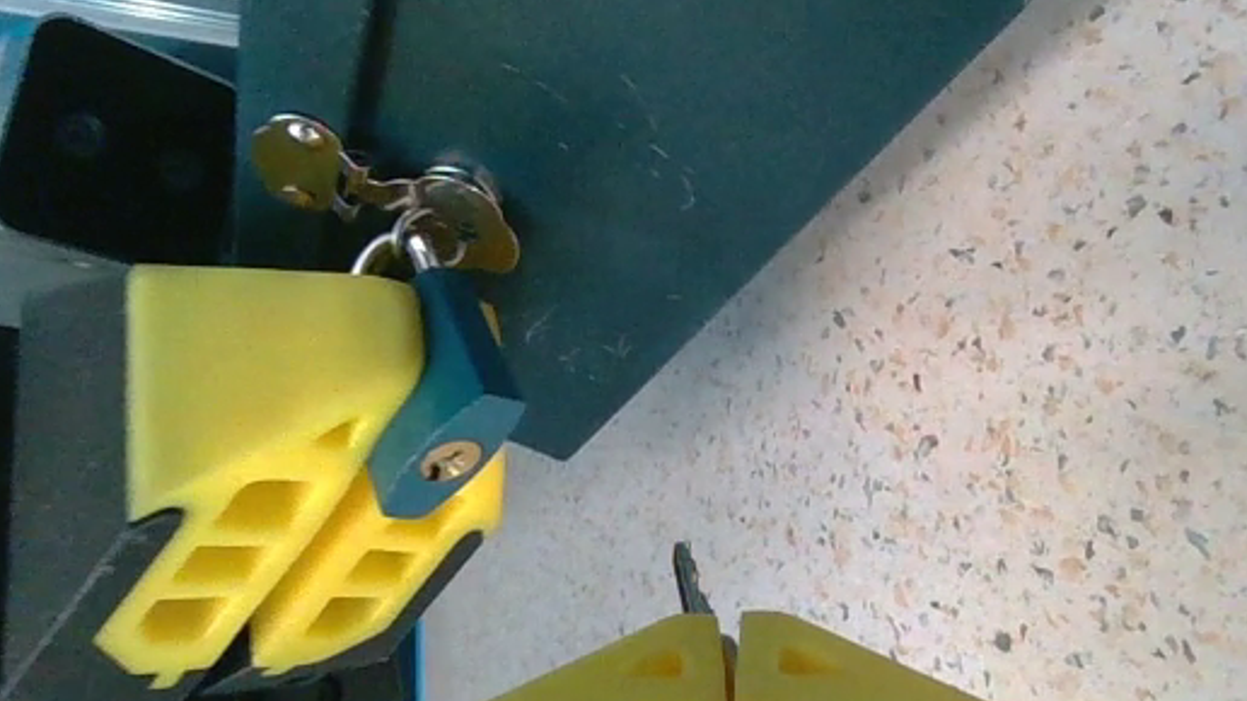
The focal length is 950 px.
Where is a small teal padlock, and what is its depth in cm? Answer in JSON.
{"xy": [460, 414], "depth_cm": 11.5}
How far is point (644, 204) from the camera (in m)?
0.126
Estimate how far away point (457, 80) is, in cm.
10.9
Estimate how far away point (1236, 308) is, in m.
0.121
